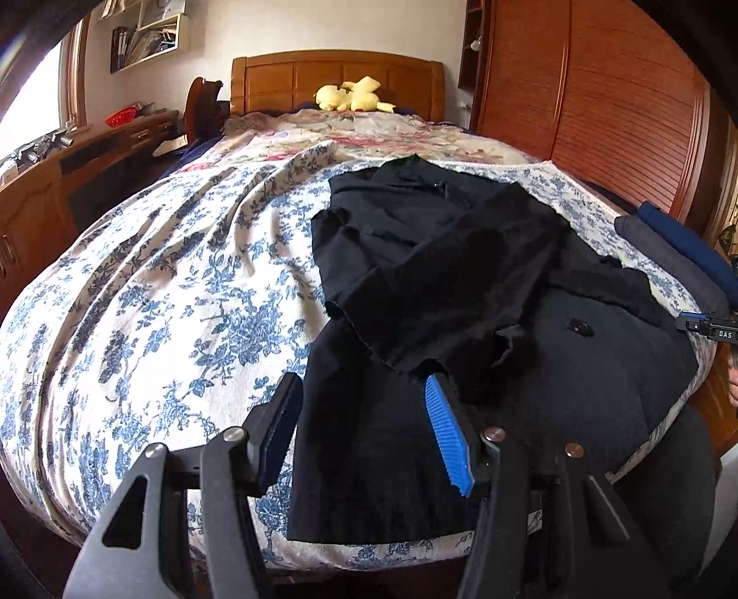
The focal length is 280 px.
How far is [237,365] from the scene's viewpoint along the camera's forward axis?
17.6 cm

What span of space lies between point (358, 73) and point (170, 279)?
6.140 ft

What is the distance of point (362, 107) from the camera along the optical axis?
4.512 ft

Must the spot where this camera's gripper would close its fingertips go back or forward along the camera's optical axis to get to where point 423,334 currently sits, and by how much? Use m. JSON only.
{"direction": "forward", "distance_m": 0.055}

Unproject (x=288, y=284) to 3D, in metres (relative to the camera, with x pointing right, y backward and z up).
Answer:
(-0.072, -0.252, 0.021)

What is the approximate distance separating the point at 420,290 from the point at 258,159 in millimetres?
733

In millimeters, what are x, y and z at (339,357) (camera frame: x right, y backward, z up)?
(-16, -162, -29)

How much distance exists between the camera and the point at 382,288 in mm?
185

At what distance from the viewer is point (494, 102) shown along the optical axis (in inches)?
48.74

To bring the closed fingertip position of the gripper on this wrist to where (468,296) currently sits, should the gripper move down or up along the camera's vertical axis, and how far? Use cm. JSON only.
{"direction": "up", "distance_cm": 4.3}

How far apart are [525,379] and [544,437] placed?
44 mm

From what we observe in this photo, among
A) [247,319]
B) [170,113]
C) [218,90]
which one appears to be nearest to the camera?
[247,319]

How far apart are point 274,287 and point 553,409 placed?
256 millimetres

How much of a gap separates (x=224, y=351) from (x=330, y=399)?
0.316 ft

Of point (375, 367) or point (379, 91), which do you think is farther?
point (379, 91)

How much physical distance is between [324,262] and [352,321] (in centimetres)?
13.0

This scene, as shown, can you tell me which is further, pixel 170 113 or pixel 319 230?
pixel 170 113

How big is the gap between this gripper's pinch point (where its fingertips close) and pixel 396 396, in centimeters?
3.2

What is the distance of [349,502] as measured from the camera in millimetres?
103

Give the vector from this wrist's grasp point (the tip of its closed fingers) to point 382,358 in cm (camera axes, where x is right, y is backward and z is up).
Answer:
(0.9, -3.9, 0.3)

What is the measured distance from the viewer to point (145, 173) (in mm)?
934

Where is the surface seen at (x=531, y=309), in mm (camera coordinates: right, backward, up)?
(152, -230, -3)

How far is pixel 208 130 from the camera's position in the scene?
40.36 inches

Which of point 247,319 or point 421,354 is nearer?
point 421,354

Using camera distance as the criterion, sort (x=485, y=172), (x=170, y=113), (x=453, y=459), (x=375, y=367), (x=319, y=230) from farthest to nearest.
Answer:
(x=170, y=113) > (x=485, y=172) > (x=319, y=230) > (x=375, y=367) > (x=453, y=459)

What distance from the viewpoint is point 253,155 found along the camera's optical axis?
0.73 metres

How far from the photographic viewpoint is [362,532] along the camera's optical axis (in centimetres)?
9.6
